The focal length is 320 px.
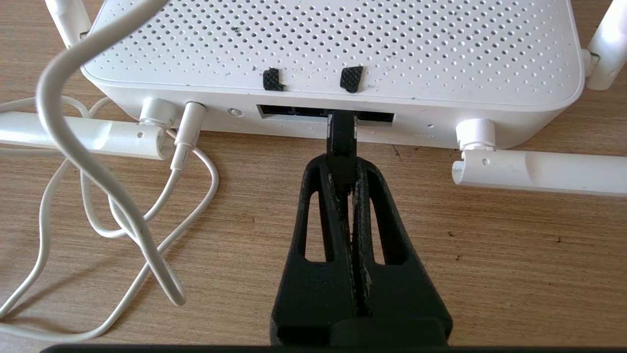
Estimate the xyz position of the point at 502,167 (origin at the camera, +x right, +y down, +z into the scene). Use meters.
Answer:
(0.070, -0.004, 0.117)

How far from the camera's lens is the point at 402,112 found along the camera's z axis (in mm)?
124

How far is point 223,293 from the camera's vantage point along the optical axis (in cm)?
14.5

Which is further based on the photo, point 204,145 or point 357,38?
point 204,145

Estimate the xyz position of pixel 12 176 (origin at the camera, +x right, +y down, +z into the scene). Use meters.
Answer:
(-0.172, -0.002, 0.179)

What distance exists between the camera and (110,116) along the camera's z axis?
0.18 metres

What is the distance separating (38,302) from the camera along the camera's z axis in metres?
0.15

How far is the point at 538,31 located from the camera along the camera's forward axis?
121 mm

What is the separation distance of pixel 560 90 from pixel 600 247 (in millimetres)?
73

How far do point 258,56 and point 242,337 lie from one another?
0.12 metres

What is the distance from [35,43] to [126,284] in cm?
17.6

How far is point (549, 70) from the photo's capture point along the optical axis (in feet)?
0.38

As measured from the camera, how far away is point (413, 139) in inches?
5.83

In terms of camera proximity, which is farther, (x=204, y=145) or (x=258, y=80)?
(x=204, y=145)

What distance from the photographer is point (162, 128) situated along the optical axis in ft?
0.45

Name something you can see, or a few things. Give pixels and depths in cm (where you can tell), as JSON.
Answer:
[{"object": "ethernet cable", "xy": [341, 142]}, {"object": "white router", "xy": [333, 44], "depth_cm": 12.6}]

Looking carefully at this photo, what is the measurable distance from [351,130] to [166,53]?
0.272 feet
